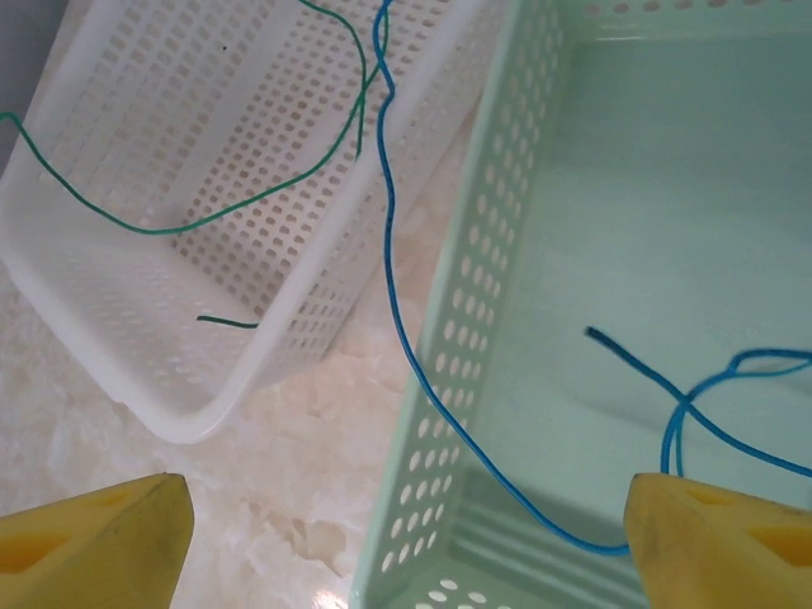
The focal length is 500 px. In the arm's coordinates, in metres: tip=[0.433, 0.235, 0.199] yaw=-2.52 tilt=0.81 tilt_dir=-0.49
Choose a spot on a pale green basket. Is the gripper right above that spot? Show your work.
Pale green basket: pixel (432, 509)
Where the gripper would land: (558, 460)
Offset right in the picture ≈ -0.060 m
Offset up in the picture ≈ -0.022 m
Picture right, in the arm's axes = (cos(yaw), sin(yaw)) = (cos(-2.52), sin(-2.52)) = (-0.813, -0.582)
Picture up, in the arm's axes = (-sin(yaw), cos(yaw)) = (0.582, -0.813)
Move = offset right · picture right + offset up · picture up = -0.060 · (-0.813, -0.582) + (-0.022) · (0.582, -0.813) = (0.036, 0.053) m
Goal = tip + move = (0.433, 0.235) + (0.036, 0.053) = (0.469, 0.288) m
Distance to move = √(0.036² + 0.053²) = 0.064 m
Lined up (within 0.02 m)? 0.064 ≥ 0.02, so no
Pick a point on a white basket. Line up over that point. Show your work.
White basket: pixel (192, 406)
Where the gripper would land: (558, 460)
Offset right in the picture ≈ -0.148 m
Offset up in the picture ≈ 0.027 m
Picture right, in the arm's axes = (cos(yaw), sin(yaw)) = (cos(-2.52), sin(-2.52)) = (-0.813, -0.582)
Picture up, in the arm's axes = (-sin(yaw), cos(yaw)) = (0.582, -0.813)
Move = offset right · picture right + offset up · picture up = -0.148 · (-0.813, -0.582) + 0.027 · (0.582, -0.813) = (0.136, 0.064) m
Goal = tip + move = (0.433, 0.235) + (0.136, 0.064) = (0.569, 0.299) m
Distance to move = √(0.136² + 0.064²) = 0.150 m
Lined up before moving (within 0.02 m)? 0.150 ≥ 0.02, so no
